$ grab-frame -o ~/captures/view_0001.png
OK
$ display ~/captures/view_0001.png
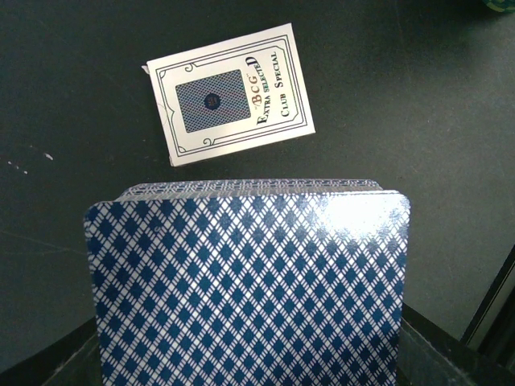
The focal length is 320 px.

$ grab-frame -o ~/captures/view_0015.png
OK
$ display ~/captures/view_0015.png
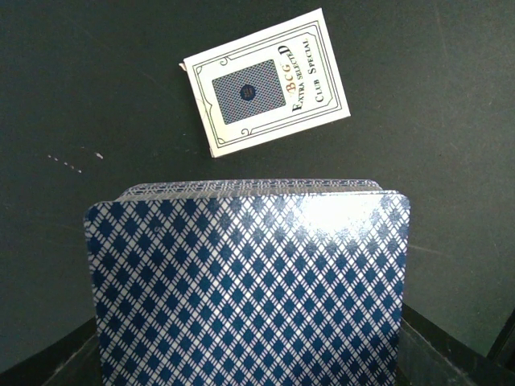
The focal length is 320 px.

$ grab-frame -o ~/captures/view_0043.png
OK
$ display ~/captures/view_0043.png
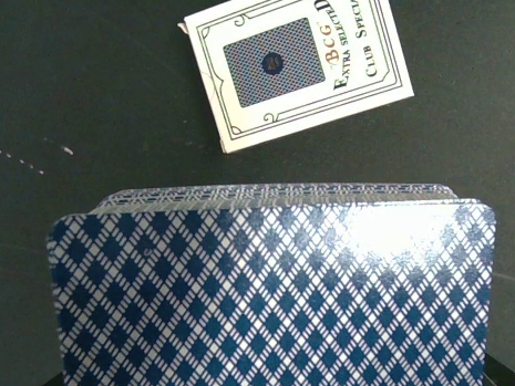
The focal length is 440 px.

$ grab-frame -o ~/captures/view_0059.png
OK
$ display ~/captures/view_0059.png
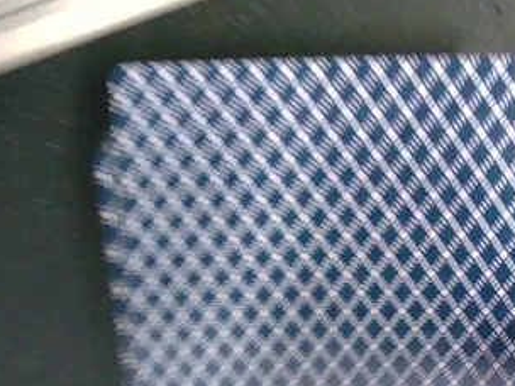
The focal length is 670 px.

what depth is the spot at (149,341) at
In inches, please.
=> 4.3
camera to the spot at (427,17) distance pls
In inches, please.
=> 4.2
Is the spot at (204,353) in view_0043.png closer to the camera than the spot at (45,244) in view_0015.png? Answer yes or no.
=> yes
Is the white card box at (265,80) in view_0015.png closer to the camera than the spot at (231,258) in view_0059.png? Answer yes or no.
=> no
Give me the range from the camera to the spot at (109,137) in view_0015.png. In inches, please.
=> 9.1
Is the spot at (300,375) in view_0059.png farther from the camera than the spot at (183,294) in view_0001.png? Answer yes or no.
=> yes
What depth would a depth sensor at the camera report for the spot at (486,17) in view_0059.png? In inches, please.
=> 4.2
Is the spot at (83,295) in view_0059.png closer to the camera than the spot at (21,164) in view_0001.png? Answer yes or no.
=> yes
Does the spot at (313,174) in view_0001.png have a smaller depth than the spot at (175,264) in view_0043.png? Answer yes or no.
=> no
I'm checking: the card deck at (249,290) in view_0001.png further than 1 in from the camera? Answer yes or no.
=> yes
